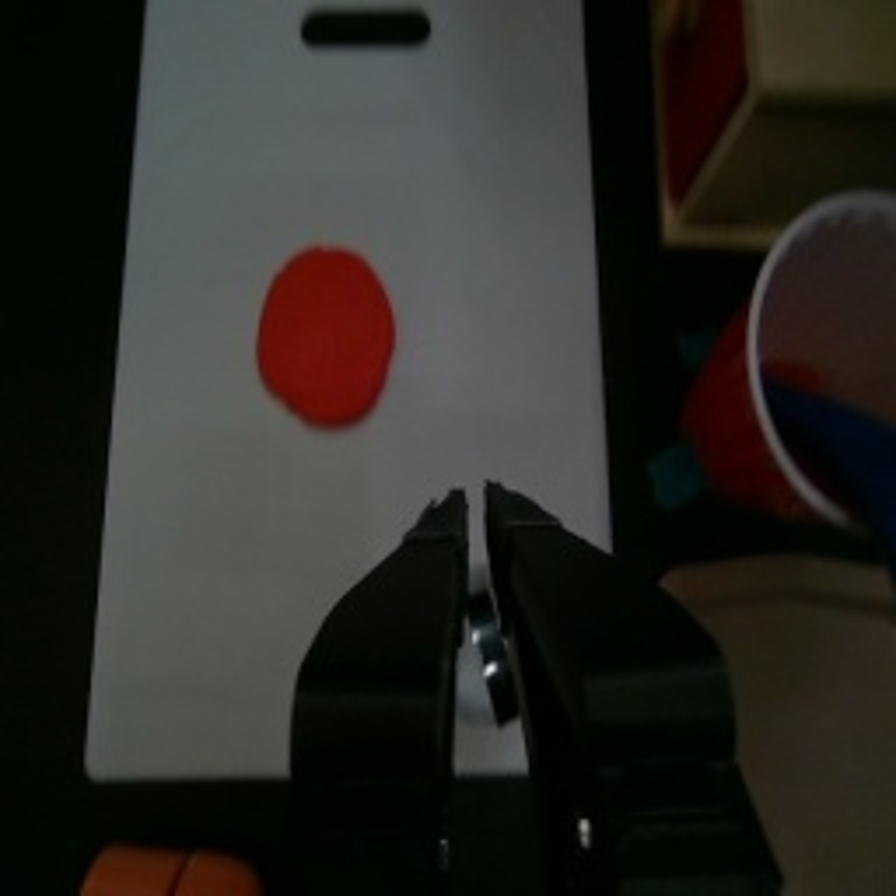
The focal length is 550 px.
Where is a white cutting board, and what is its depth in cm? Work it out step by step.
Location: (456, 166)
Edge pixels: (117, 390), (600, 390)
Size in pixels = 600 - 117 = 483 px
Physical size ≈ 26.6 cm
Depth = focal length · physical size / size in pixels = 550 · 26.6 / 483 = 30.3 cm
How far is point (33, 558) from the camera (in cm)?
29.0
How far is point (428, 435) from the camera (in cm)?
29.9
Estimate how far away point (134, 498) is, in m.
0.293
